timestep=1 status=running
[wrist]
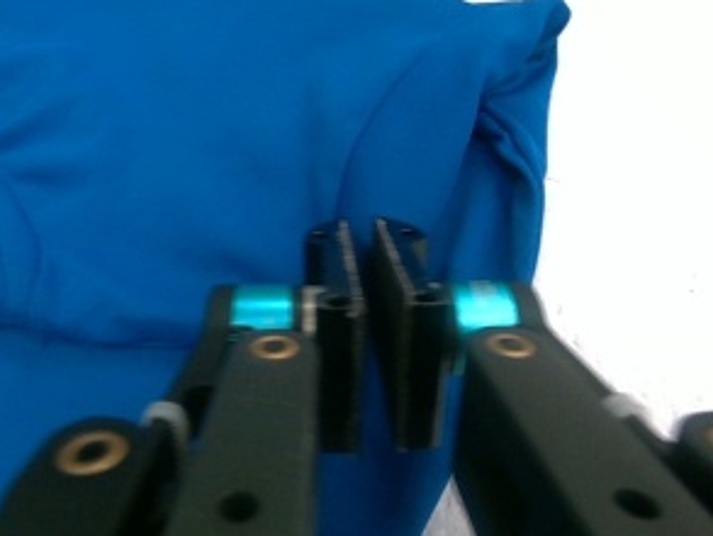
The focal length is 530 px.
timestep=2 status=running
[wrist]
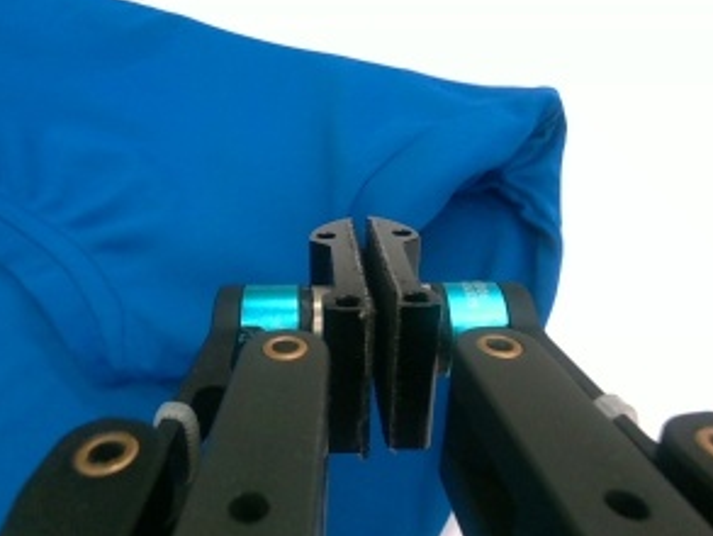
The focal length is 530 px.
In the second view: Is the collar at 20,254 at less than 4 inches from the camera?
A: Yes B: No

B

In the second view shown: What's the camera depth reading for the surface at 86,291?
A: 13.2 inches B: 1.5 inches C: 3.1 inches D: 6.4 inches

D

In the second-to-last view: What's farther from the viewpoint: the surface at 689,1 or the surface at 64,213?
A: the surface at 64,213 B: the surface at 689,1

B

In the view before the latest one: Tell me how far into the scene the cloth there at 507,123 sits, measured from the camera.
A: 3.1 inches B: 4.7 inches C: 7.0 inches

B

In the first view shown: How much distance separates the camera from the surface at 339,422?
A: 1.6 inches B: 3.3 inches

B

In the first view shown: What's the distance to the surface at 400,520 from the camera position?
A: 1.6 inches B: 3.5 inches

B

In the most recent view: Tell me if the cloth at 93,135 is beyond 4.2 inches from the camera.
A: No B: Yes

B

